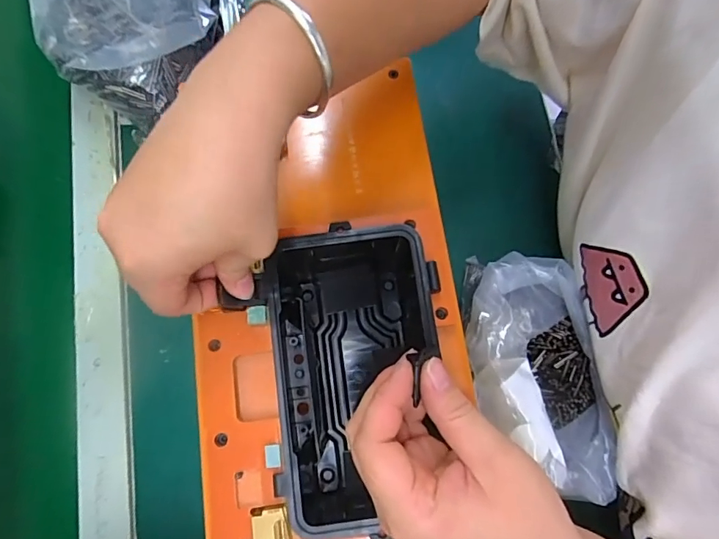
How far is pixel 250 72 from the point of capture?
0.203m

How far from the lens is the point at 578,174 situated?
0.318m

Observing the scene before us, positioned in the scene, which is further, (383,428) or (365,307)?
(365,307)

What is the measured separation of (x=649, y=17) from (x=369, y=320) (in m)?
0.244

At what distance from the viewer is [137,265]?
20.0 cm

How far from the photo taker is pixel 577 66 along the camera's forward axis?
305mm

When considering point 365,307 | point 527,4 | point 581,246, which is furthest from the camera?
point 365,307

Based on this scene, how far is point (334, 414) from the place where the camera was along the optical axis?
0.328 m

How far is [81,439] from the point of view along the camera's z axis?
36.4cm

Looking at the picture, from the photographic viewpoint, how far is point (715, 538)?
0.223m

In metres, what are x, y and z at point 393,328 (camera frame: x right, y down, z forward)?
(0.026, 0.046, 0.348)

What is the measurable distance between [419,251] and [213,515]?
195mm

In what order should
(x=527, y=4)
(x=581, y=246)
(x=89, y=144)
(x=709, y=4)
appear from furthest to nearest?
(x=89, y=144)
(x=581, y=246)
(x=527, y=4)
(x=709, y=4)

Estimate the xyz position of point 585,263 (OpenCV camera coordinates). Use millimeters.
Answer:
(147, -3, 298)

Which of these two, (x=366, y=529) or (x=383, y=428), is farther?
(x=366, y=529)

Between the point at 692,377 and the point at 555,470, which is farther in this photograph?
the point at 555,470

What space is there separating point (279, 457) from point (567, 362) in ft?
0.690

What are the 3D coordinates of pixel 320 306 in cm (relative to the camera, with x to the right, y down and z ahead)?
(-3.0, 3.0, 35.3)

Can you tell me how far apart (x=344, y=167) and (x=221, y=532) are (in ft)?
0.802

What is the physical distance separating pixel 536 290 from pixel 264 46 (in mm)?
240

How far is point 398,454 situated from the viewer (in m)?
0.195

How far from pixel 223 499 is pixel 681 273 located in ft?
0.908

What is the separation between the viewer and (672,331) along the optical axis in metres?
0.243
